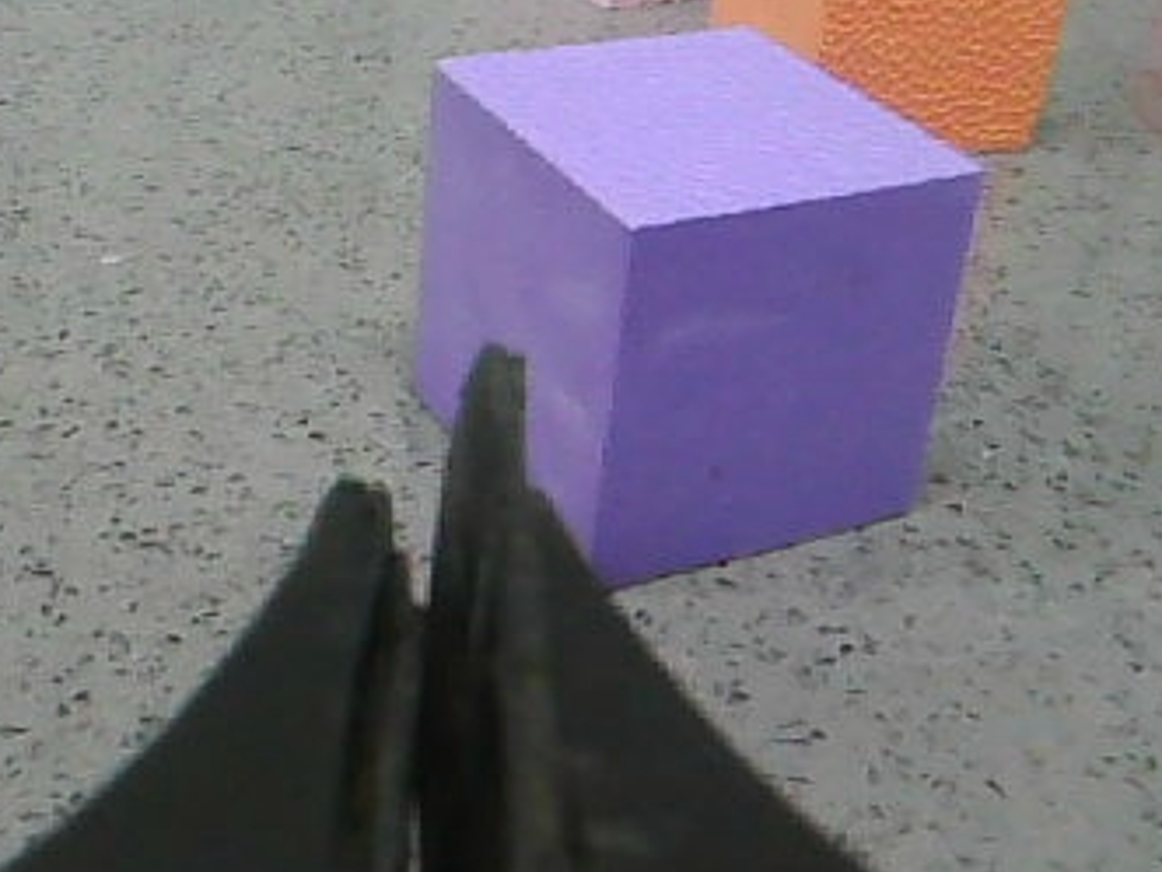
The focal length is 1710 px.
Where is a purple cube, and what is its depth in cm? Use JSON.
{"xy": [698, 288], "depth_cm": 22.6}
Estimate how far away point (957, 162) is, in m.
0.242
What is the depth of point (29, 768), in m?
0.205
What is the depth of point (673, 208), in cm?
22.3
